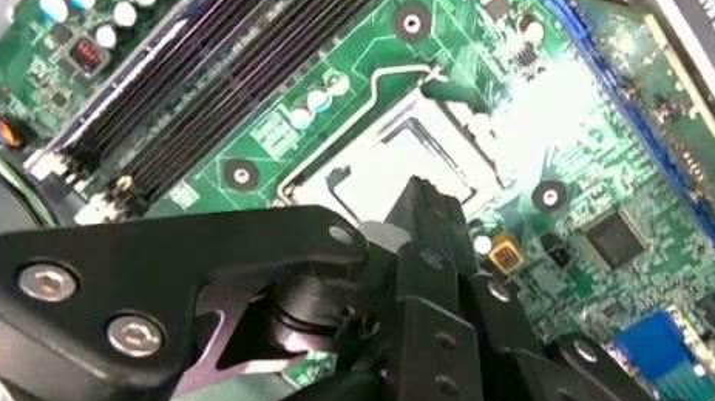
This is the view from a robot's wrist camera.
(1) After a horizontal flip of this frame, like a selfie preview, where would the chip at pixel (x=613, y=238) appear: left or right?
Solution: Left
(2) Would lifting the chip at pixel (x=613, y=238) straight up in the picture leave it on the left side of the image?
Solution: No
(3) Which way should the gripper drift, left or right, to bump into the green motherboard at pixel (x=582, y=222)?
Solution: Right
